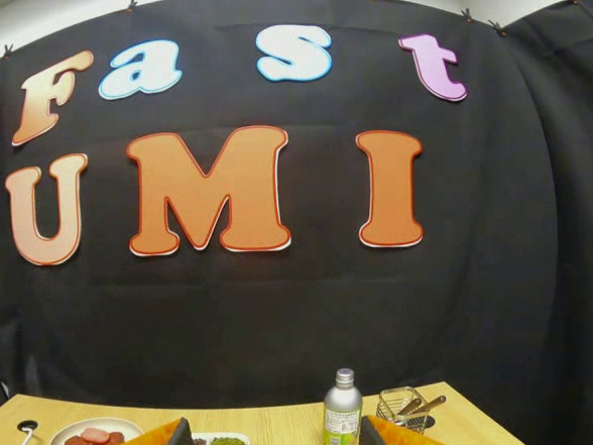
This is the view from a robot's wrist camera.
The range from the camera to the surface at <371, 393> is 70 cm.
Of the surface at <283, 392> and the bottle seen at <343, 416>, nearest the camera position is the bottle seen at <343, 416>.
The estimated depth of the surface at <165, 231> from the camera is 69 cm.
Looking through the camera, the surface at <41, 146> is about 68 cm away.
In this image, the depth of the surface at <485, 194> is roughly 76 cm.
